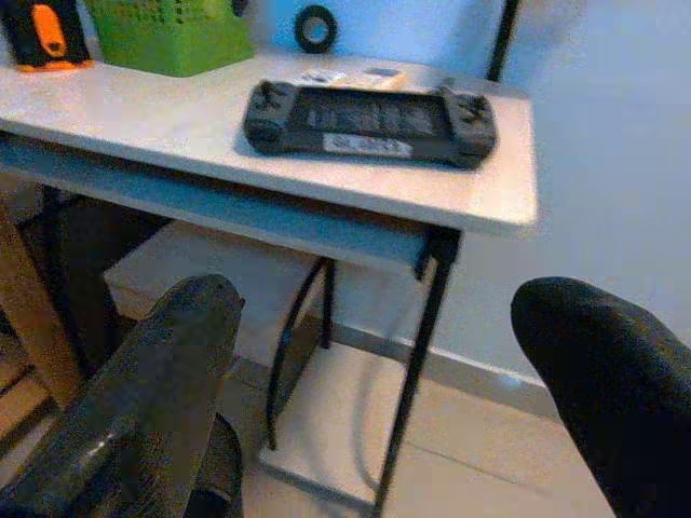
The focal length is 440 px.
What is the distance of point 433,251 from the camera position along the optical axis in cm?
36.5

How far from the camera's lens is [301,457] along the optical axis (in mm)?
803

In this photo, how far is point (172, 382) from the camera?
64mm

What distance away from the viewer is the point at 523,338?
0.098 metres

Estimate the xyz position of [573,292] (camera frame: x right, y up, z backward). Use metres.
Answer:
(0.044, -0.008, -0.084)

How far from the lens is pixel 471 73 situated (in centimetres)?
63.7

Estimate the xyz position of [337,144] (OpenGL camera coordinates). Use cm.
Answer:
(-0.6, 8.4, -33.1)

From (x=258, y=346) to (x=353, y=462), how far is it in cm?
29.8

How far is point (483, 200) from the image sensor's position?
0.304 m

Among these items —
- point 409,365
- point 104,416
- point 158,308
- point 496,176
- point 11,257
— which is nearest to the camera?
point 104,416

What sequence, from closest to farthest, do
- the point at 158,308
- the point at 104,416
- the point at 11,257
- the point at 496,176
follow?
1. the point at 104,416
2. the point at 158,308
3. the point at 496,176
4. the point at 11,257

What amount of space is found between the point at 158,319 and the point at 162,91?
47.5 cm

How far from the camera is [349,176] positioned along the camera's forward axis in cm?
32.4

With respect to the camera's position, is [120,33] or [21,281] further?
[21,281]

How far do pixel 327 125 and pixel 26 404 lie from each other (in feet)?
2.607

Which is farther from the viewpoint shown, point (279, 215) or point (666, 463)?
point (279, 215)

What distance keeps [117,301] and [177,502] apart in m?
0.779

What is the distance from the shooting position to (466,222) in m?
0.292

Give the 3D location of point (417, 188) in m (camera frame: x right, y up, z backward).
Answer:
(0.052, 0.048, -0.314)

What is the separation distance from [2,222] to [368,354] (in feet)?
2.304

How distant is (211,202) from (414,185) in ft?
0.652

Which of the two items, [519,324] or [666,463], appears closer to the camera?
[666,463]

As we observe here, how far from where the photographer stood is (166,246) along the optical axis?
805 mm
